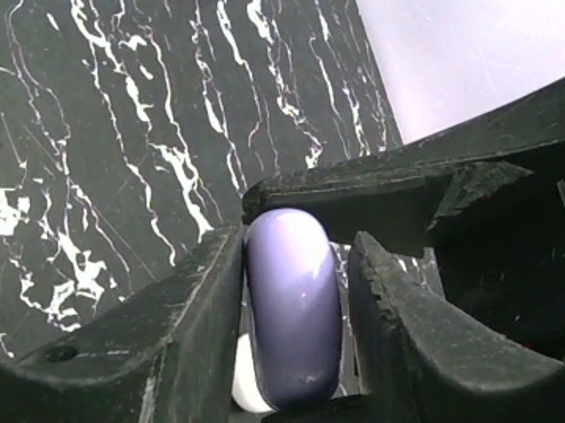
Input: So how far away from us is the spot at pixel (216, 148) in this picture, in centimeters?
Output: 43.4 cm
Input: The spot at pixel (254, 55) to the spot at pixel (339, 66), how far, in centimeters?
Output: 15.6 cm
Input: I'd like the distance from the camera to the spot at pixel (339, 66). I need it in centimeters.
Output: 63.2 cm
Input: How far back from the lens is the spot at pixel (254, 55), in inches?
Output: 19.8 in
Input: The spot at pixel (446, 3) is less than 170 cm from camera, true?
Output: yes
